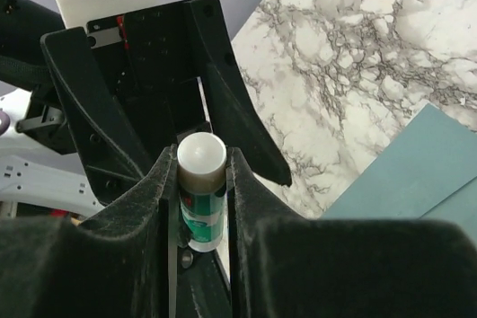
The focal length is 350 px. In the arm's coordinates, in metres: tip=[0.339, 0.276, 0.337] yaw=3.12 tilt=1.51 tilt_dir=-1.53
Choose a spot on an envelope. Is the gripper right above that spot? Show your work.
Envelope: at (438, 172)
Going straight down, the gripper lands at: (284, 186)
Error right in the picture ≈ 0.014 m
Error up in the picture ≈ 0.085 m
Picture right, in the arm's axes = (cos(yaw), sin(yaw)) = (cos(3.12), sin(3.12)) = (-1.000, 0.022)
Picture up, in the arm's axes = (-sin(yaw), cos(yaw)) = (-0.022, -1.000)
Move = error right × picture right + error up × picture up = 0.014 × (-1.000, 0.022) + 0.085 × (-0.022, -1.000) = (-0.016, -0.085) m
Goal = tip + move = (0.339, 0.276) + (-0.016, -0.085) = (0.323, 0.191) m
Length of the move = √((-0.016)² + (-0.085)²) = 0.086 m
Lined up (within 0.02 m)? 0.086 ≥ 0.02, so no
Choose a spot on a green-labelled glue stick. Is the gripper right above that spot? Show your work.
Green-labelled glue stick: at (200, 154)
Going straight down, the gripper lands at: (284, 186)
Error right in the picture ≈ 0.016 m, after correcting for the viewing angle (in raw pixels, the point is left of the landing spot)
Error up in the picture ≈ -0.013 m, after correcting for the viewing angle (in raw pixels, the point is above the landing spot)
Picture right, in the arm's axes = (cos(yaw), sin(yaw)) = (cos(3.12), sin(3.12)) = (-1.000, 0.022)
Picture up, in the arm's axes = (-sin(yaw), cos(yaw)) = (-0.022, -1.000)
Move = error right × picture right + error up × picture up = 0.016 × (-1.000, 0.022) + (-0.013) × (-0.022, -1.000) = (-0.016, 0.013) m
Goal = tip + move = (0.339, 0.276) + (-0.016, 0.013) = (0.323, 0.289) m
Length of the move = √((-0.016)² + 0.013²) = 0.021 m
Lined up (within 0.02 m)? 0.021 ≥ 0.02, so no
